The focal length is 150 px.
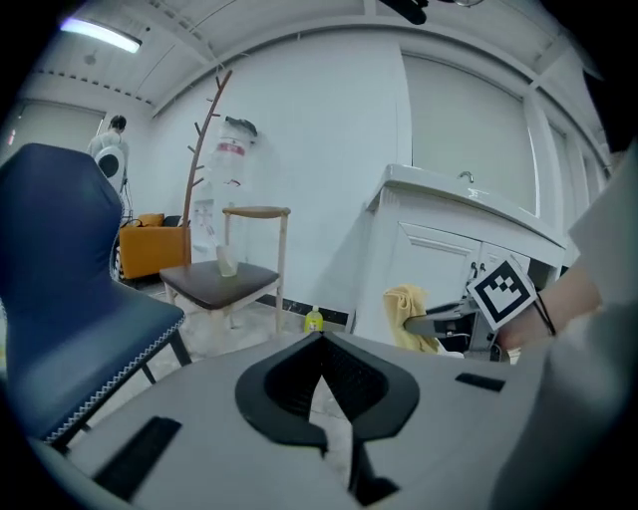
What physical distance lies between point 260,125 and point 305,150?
508 mm

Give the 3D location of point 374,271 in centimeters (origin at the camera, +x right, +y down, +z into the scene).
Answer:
(16.1, 4.4, 41.3)

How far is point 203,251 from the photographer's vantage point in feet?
2.781

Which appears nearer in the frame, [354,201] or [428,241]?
[428,241]

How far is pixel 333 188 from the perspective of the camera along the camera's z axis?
0.872 m

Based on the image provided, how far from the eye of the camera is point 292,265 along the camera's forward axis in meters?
1.010

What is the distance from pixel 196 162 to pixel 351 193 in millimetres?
973

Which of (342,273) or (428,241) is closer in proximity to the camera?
(428,241)

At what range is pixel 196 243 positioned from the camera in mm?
863

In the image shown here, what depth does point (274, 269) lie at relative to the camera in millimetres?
1048

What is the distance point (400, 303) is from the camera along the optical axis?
0.229m

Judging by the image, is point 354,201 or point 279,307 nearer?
point 279,307

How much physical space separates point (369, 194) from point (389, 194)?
0.504 meters

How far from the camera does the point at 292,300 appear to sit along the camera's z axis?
1049mm

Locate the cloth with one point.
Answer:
(409, 313)

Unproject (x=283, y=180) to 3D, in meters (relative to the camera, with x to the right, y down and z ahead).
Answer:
(-0.229, -0.511, 0.944)

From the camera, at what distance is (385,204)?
1.247 ft

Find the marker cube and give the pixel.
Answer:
(502, 290)

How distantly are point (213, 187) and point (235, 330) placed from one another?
2.850 feet
